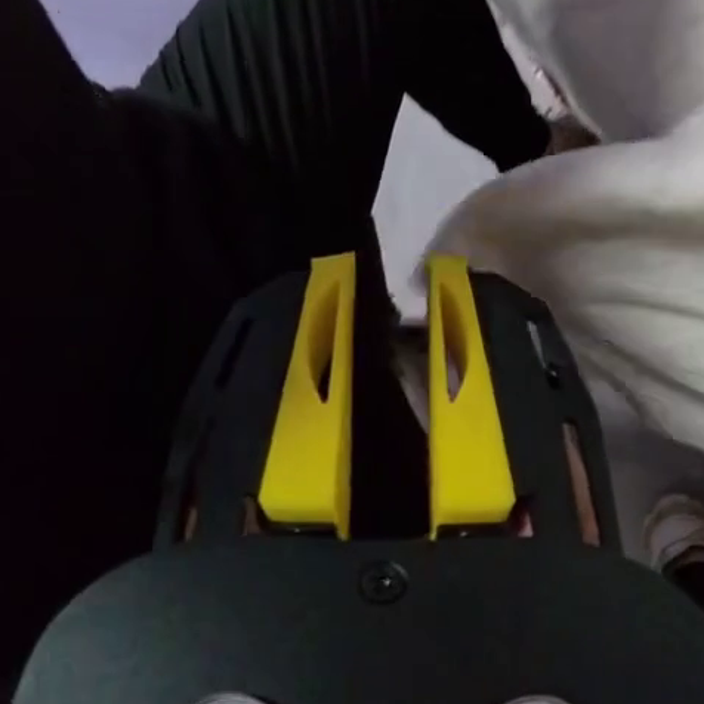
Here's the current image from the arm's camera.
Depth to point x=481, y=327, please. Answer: Approx. 9.1 centimeters.
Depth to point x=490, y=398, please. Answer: Approx. 7.8 centimeters.
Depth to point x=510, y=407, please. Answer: Approx. 7.5 centimeters.
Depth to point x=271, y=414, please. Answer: Approx. 7.8 centimeters.
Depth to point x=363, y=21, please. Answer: Approx. 20.4 centimeters.
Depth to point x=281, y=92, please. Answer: Approx. 21.3 centimeters.
